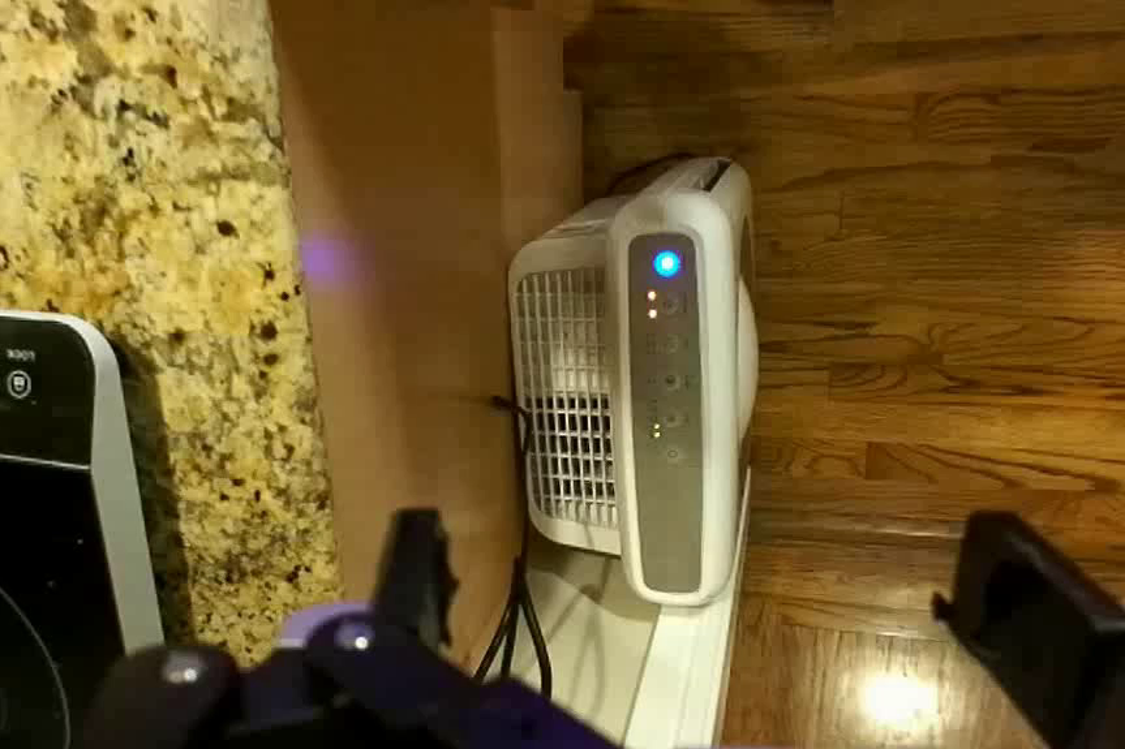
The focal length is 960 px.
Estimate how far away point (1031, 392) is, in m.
1.300
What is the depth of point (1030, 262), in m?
1.240
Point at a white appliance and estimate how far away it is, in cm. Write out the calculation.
Location: (634, 340)
Edges: (628, 196), (644, 598)
Apparent size = √((644 − 628)² + (598 − 196)²) = 402 px
Real size ≈ 40.8 cm
Distance from the camera = focal length × real size / apparent size = 960 × 40.8 / 402 = 97.4 cm
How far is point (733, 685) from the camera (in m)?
1.604
